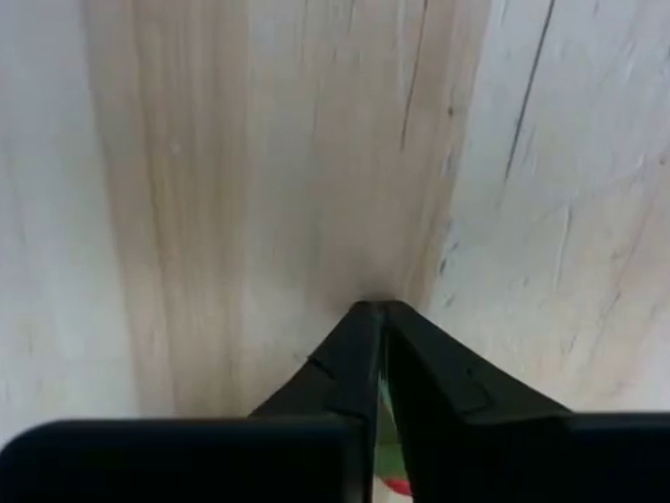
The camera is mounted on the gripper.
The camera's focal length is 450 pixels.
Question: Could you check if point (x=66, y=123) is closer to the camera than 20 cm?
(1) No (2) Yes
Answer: 2

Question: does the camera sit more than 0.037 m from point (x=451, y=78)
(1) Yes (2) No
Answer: 1

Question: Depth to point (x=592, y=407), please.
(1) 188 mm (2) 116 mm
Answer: 2

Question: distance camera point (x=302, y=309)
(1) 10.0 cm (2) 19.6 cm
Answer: 1

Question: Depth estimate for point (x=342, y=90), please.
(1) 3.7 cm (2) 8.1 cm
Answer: 2

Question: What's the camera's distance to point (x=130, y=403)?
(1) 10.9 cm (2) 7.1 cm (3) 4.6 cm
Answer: 1

